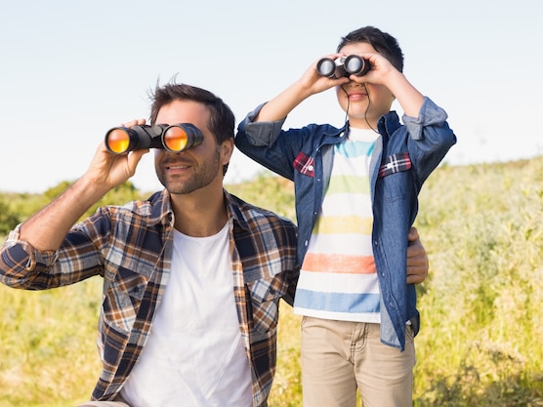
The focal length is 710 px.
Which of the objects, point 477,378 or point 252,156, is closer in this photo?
point 252,156

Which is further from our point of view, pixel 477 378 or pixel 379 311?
pixel 477 378

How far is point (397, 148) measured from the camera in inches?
113

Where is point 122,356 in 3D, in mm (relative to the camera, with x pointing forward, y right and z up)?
(2948, -619, -637)

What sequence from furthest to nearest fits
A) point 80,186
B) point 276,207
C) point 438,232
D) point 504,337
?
point 276,207, point 438,232, point 504,337, point 80,186

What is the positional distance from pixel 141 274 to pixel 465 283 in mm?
2863

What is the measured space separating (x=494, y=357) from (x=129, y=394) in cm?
217

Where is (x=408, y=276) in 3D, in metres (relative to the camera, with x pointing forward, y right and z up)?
(2.89, 0.55, -0.30)

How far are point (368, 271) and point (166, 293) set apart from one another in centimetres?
86

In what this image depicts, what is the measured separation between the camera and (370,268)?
9.26 feet

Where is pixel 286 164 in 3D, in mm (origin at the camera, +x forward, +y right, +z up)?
(3099, 66, 170)

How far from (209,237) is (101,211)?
1.58 ft

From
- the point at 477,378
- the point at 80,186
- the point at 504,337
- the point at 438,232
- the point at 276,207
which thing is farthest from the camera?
the point at 276,207

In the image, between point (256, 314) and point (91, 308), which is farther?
point (91, 308)

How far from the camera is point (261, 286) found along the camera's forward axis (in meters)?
3.11

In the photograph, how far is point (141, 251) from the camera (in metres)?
2.98

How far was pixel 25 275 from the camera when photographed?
2.71 metres

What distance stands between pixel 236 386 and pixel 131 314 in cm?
56

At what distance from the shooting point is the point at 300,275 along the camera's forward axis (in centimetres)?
293

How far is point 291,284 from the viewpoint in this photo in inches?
128

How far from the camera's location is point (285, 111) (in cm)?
300

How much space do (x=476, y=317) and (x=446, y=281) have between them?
0.34 m

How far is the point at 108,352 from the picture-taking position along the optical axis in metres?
2.98
